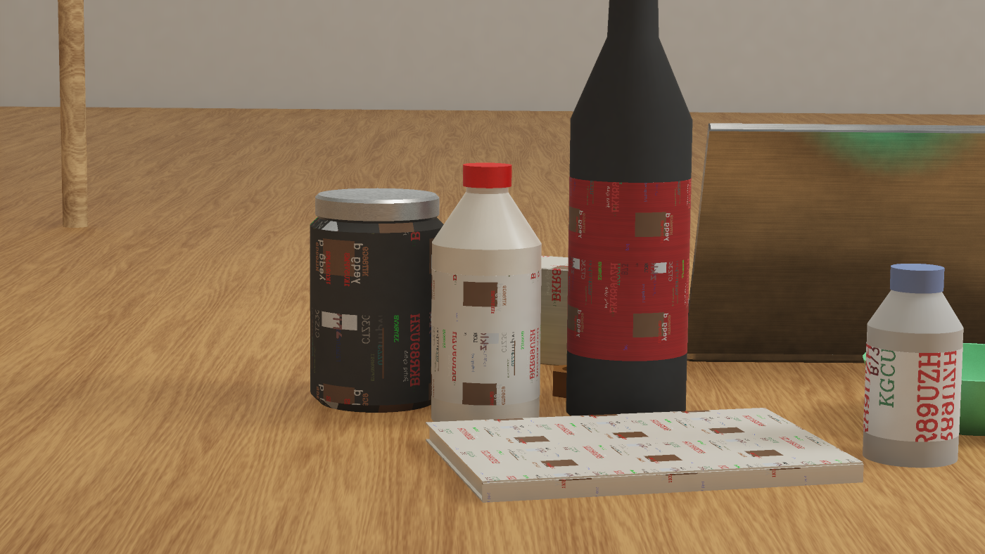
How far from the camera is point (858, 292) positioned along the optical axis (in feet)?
4.52

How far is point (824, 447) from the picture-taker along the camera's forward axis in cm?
110.3

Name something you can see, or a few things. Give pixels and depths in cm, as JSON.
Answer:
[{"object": "book", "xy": [637, 454], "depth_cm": 108.2}]

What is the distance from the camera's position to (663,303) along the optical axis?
1.20 meters

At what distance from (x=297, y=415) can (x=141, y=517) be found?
0.824 ft

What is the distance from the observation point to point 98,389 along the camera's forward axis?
1301mm

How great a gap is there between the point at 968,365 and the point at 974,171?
13.4 cm

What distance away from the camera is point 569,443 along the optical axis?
3.633ft

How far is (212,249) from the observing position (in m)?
2.02

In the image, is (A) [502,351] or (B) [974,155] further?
(B) [974,155]

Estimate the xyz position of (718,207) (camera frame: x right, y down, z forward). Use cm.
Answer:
(15.3, -4.7, 132.5)

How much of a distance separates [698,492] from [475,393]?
0.19 m

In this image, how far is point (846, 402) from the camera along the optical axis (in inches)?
50.48

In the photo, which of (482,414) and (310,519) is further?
(482,414)

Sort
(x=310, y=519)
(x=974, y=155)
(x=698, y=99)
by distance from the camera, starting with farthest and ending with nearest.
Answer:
(x=698, y=99) → (x=974, y=155) → (x=310, y=519)

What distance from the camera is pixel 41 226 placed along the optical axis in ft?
7.25

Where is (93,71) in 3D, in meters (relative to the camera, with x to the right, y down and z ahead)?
(-0.919, -0.474, 4.509)

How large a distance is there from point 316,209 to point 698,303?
11.78 inches
